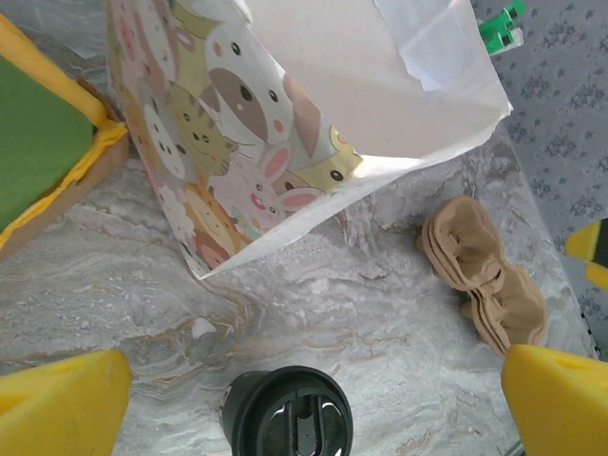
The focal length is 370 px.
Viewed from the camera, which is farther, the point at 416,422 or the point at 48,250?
the point at 416,422

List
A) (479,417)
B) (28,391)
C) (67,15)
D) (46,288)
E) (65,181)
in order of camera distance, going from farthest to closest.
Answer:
(479,417) → (67,15) → (46,288) → (65,181) → (28,391)

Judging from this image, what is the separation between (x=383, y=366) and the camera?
16.78 inches

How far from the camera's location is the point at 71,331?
0.304m

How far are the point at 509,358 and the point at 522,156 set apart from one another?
744 millimetres

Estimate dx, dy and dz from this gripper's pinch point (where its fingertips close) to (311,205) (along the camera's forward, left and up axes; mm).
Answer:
(69, 0, 45)

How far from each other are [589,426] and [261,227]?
16.1cm

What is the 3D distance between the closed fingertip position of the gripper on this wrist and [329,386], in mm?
195

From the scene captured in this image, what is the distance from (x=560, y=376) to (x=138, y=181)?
362 mm

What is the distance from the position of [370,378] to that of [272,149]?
0.337 m

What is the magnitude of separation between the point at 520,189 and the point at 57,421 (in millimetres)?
695

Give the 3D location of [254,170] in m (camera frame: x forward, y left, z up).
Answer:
(0.175, 0.026, 0.027)

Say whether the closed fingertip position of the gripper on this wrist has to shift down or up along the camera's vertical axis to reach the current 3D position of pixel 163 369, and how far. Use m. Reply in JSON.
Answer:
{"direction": "down", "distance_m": 0.089}

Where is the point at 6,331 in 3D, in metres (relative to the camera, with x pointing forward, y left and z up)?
(0.285, 0.234, -0.079)

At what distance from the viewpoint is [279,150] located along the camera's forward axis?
0.153m

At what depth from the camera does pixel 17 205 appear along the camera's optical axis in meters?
0.256

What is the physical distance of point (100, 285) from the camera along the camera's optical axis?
0.321m

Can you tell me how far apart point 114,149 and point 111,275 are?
10.9 cm

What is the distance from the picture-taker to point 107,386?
85 millimetres

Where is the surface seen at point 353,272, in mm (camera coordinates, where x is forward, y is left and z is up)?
(439, -53, -51)

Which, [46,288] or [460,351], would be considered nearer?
[46,288]

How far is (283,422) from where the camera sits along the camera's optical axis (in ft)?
0.794

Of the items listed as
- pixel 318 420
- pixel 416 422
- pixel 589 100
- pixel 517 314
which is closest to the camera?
pixel 318 420

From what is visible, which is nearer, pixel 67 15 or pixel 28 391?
pixel 28 391

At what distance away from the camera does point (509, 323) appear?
19.64 inches

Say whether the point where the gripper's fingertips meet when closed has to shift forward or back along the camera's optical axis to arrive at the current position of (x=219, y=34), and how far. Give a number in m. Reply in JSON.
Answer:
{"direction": "forward", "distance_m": 0.041}

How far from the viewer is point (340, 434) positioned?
25.7 centimetres
